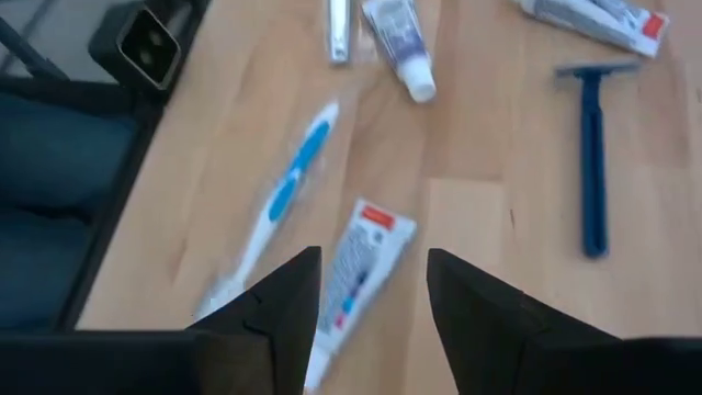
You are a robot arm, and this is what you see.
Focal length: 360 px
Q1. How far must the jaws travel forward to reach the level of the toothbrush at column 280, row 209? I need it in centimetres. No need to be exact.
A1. 10

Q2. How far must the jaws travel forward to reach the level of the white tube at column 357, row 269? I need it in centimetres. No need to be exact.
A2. 7

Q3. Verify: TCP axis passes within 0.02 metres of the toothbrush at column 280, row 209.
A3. no

